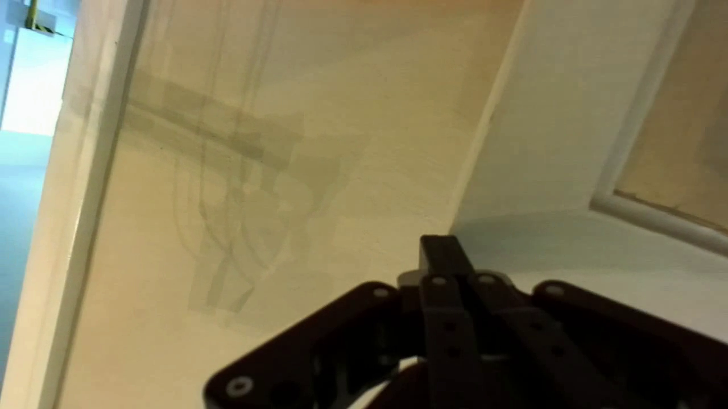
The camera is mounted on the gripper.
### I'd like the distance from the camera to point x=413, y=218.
36.1 cm

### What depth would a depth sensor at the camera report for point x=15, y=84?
373.5 cm

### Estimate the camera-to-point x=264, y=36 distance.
40.4 cm

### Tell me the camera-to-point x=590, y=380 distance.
7.7 cm

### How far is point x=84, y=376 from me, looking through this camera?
51.6 cm

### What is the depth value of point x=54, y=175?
50.3 cm

